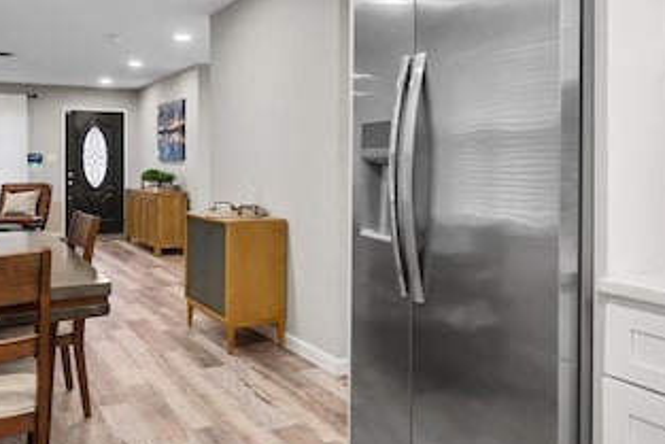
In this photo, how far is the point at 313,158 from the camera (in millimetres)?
3822

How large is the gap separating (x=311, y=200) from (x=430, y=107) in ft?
6.71

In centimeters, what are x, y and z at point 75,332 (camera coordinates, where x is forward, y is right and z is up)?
(295, -118, -49)

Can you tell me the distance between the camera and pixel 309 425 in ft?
9.81

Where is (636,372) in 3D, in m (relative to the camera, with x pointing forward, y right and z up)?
(1.49, 0.69, -0.33)

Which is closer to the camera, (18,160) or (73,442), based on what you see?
(73,442)

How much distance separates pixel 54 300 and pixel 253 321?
2083 millimetres

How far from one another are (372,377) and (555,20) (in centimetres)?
133

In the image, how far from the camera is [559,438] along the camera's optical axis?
5.15 ft

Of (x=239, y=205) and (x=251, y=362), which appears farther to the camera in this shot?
(x=239, y=205)

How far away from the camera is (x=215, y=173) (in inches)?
211

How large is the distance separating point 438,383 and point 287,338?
7.56 feet

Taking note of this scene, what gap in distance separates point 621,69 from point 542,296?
0.59 meters

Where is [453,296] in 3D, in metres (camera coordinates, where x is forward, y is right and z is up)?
(1.84, 0.34, -0.20)

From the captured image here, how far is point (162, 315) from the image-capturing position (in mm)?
4981

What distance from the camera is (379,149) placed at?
213 cm

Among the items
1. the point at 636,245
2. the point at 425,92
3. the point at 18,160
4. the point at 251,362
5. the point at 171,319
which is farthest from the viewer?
the point at 18,160

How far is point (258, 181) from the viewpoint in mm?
4571

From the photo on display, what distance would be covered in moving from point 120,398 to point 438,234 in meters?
2.16

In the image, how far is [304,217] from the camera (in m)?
3.94

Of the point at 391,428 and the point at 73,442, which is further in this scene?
the point at 73,442

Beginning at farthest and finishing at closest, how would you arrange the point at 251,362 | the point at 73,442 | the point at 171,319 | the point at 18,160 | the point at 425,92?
the point at 18,160 > the point at 171,319 > the point at 251,362 > the point at 73,442 > the point at 425,92

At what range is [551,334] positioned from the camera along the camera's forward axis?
1561 mm
